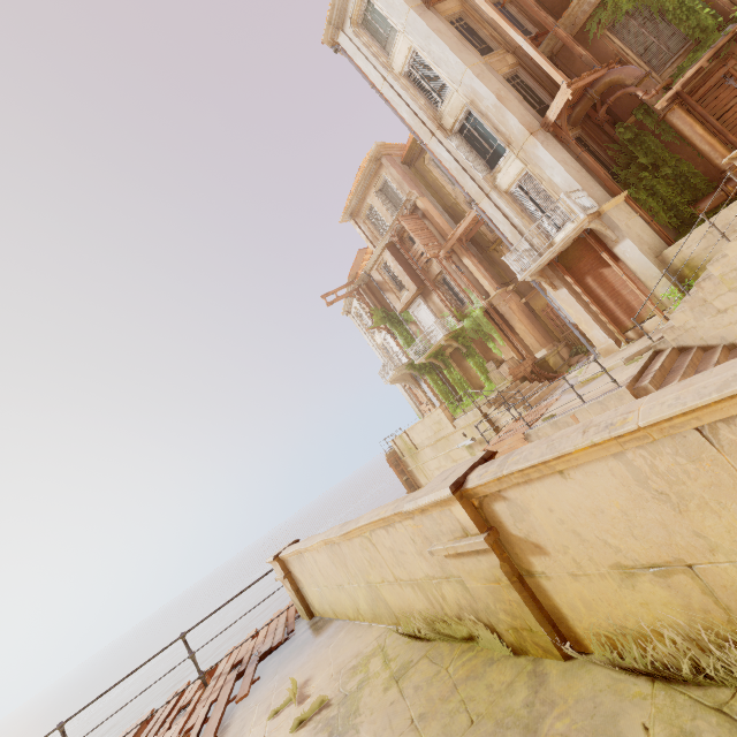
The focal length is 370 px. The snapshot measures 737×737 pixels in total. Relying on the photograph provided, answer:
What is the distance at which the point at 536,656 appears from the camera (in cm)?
238

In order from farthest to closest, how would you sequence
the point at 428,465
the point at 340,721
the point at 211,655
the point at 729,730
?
the point at 211,655 > the point at 428,465 > the point at 340,721 > the point at 729,730

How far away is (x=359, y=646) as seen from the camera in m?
4.13

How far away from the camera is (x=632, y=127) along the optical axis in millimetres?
13297

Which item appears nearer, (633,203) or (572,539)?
(572,539)

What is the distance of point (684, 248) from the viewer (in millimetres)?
11820

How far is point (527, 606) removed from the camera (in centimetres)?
228

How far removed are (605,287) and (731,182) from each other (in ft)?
14.6

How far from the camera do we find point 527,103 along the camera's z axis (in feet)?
49.2

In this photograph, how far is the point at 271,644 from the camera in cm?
592

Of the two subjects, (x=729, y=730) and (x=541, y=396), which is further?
(x=541, y=396)

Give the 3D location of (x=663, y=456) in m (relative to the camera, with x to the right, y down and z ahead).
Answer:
(1.20, 0.36, 1.50)

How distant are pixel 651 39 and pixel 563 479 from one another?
18414mm

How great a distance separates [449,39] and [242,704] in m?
20.9

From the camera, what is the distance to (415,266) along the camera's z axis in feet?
81.8

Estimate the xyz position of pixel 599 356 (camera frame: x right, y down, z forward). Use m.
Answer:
(9.70, -0.51, 15.48)

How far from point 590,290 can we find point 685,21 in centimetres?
867

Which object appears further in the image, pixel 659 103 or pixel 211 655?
pixel 211 655

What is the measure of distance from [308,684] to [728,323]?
12.8 metres

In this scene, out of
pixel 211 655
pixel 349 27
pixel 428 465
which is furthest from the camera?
pixel 211 655

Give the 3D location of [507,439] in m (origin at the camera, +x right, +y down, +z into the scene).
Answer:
(4.77, 2.43, 12.66)

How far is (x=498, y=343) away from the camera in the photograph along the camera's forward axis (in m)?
22.4

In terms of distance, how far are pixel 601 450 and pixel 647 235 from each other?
14794 millimetres
